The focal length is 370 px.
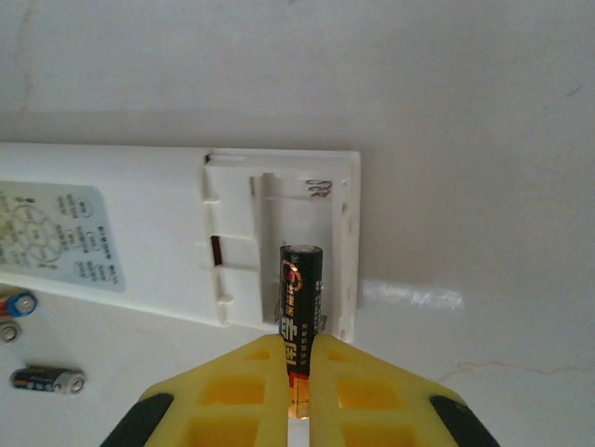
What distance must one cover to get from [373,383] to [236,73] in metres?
0.080

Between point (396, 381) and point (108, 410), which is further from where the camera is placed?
point (108, 410)

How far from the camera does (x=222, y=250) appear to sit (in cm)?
9.8

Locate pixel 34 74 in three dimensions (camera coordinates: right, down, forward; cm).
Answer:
(-8.3, -4.7, 11.5)

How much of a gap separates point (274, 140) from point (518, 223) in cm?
6.5

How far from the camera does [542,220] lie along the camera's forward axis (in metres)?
0.086

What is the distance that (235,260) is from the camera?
3.85 inches

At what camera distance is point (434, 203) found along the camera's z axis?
0.303ft

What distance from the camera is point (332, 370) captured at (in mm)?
72

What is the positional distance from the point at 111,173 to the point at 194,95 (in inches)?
1.24

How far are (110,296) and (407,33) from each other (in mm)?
114

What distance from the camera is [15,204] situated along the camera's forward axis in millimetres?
115

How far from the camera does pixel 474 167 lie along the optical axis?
8.6 centimetres

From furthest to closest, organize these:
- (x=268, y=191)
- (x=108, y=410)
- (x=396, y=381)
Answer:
(x=108, y=410) > (x=268, y=191) > (x=396, y=381)

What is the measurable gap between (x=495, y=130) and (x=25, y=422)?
27.8cm

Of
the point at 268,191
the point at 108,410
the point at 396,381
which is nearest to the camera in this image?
the point at 396,381

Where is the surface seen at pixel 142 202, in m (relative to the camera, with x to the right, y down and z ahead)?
(-0.042, -0.006, 0.099)

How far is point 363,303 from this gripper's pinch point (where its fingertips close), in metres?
0.027

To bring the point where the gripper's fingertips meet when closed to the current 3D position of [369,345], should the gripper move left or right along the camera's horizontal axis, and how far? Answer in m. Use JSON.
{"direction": "right", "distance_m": 0.022}

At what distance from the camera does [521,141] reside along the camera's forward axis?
0.081 metres

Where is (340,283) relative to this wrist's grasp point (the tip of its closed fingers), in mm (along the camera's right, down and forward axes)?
(11, -18, 3)

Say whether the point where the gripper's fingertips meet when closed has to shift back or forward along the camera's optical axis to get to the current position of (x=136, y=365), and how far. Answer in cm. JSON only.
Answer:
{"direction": "forward", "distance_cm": 6.4}

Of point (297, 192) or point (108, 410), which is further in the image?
point (108, 410)

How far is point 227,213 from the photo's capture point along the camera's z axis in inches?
3.67

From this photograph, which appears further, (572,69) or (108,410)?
(108,410)

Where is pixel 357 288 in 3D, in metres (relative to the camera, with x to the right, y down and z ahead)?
(0.018, 0.019, 0.109)

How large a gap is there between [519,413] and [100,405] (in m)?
0.182
